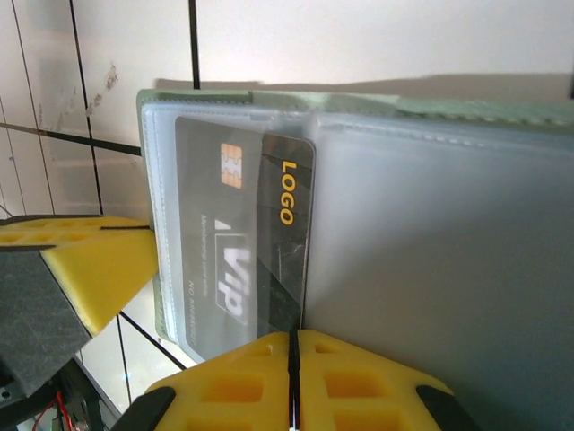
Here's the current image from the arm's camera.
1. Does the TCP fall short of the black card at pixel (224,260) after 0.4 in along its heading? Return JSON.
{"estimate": true}
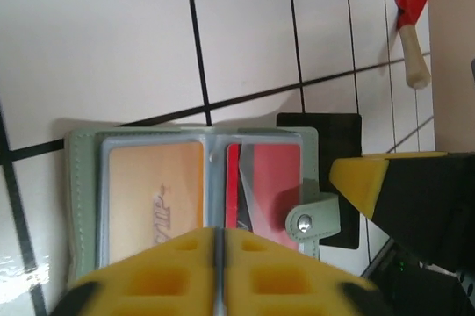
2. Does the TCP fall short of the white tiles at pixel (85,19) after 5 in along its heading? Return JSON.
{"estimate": false}
